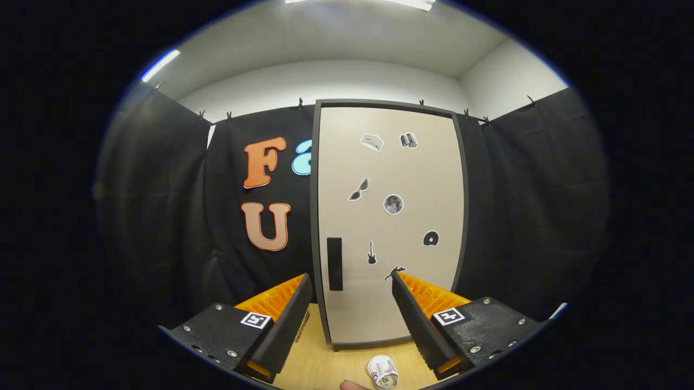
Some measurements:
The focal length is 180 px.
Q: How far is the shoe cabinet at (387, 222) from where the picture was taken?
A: roughly 14.3 inches
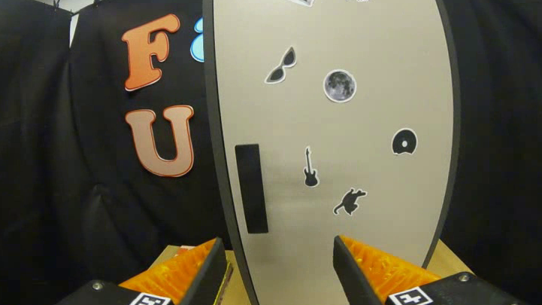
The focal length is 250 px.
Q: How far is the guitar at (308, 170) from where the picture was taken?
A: roughly 12.8 inches
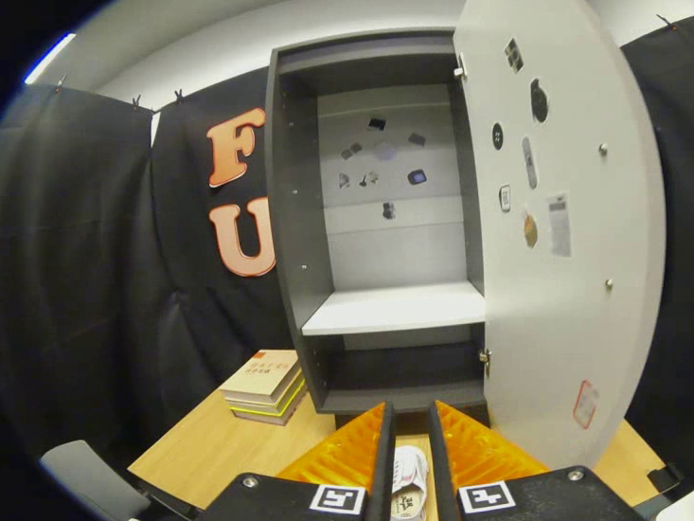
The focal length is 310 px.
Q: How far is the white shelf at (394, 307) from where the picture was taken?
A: roughly 22.6 inches
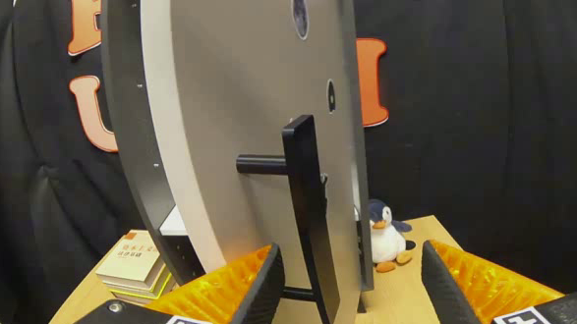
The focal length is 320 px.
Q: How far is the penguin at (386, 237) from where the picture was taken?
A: roughly 29.1 inches
